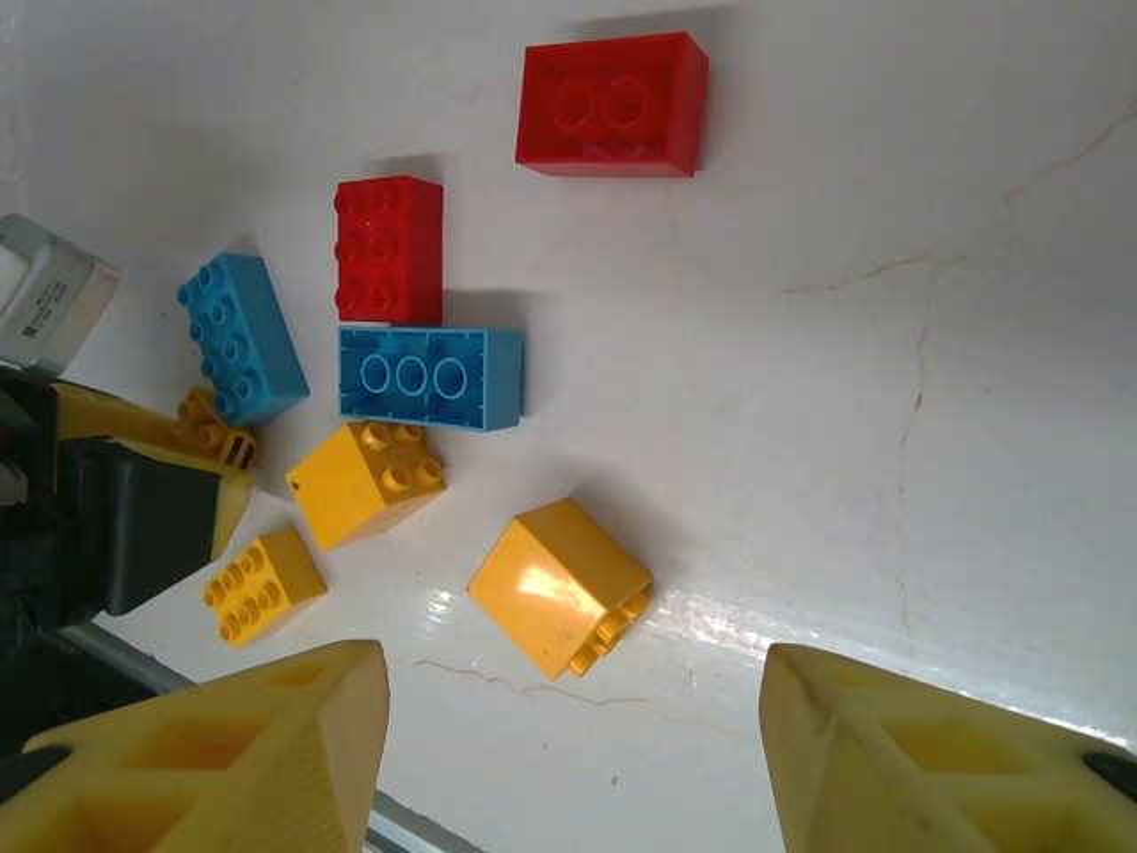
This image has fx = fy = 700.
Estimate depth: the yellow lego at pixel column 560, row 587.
19.5 centimeters, roughly.
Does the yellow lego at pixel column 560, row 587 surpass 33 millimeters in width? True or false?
true
